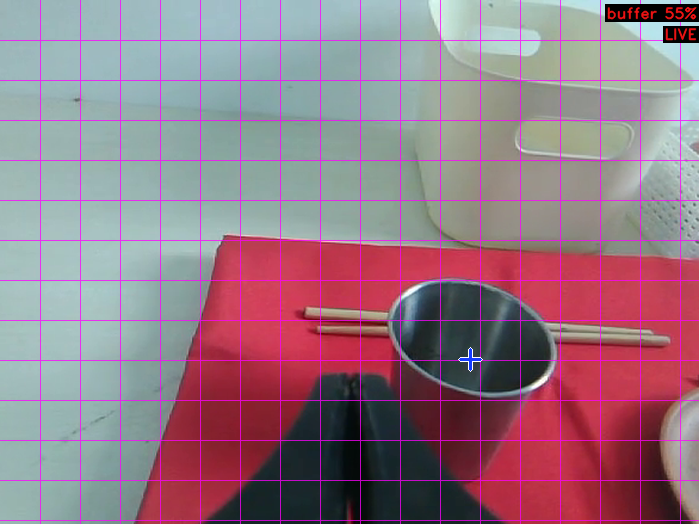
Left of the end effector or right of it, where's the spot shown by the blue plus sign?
right
